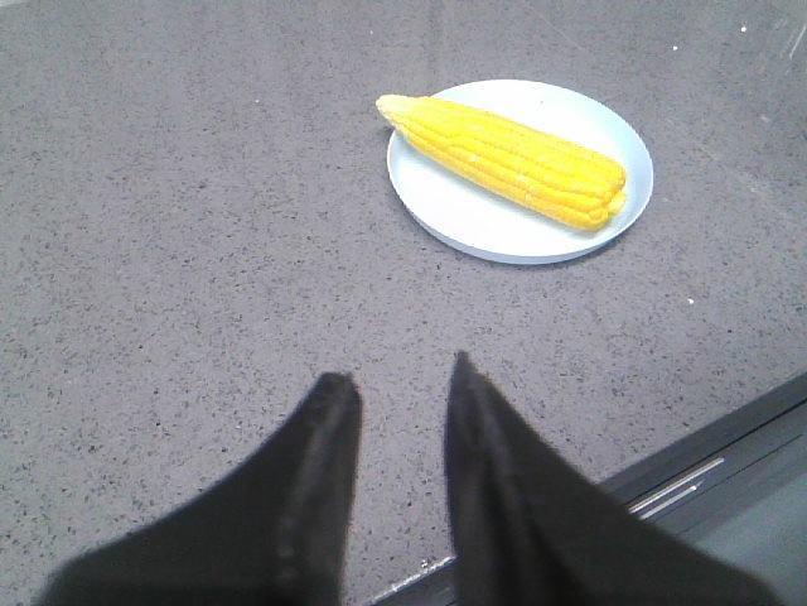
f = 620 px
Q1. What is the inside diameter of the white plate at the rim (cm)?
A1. 17.4 cm

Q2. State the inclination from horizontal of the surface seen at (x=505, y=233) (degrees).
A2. 3°

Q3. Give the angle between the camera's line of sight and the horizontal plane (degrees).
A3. 54°

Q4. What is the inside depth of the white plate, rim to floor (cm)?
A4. 1.6 cm

